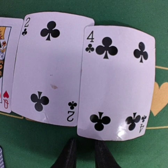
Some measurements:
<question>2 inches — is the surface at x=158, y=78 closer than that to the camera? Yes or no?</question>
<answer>No.</answer>
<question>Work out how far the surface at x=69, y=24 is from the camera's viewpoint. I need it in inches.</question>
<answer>About 3.1 inches.</answer>
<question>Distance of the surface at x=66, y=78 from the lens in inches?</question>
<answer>About 3.3 inches.</answer>
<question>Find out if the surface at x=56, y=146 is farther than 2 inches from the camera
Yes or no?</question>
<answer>Yes.</answer>
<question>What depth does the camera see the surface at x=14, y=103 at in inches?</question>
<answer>About 3.5 inches.</answer>
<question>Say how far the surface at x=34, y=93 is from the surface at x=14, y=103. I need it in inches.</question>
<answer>About 1.0 inches.</answer>
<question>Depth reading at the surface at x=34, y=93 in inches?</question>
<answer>About 3.3 inches.</answer>
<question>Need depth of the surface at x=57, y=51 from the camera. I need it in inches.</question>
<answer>About 3.2 inches.</answer>
